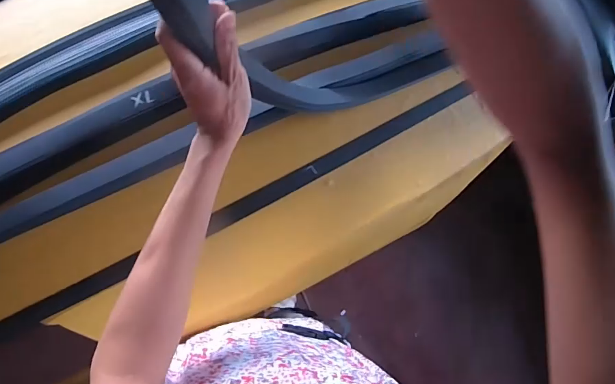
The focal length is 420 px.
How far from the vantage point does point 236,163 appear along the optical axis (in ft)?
2.010

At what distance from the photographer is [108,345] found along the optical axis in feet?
1.055

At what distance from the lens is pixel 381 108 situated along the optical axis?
720mm

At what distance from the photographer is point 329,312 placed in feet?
4.885

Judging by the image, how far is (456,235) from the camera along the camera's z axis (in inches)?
51.95

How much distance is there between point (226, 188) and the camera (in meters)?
0.600

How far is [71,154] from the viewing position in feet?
1.826

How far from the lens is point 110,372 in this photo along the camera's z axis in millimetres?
312

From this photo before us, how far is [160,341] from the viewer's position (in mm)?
347

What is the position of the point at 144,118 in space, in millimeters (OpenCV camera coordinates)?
(-249, -114, 606)

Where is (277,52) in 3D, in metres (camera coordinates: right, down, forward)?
(-0.043, -0.223, 0.649)
